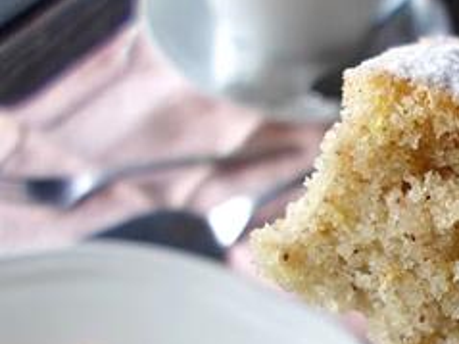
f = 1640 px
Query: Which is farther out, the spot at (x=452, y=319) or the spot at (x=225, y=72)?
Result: The spot at (x=225, y=72)
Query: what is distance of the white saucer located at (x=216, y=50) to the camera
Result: 76.6 cm
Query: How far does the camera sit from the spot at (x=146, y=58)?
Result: 75.9 cm
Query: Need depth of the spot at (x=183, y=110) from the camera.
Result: 74.8 cm
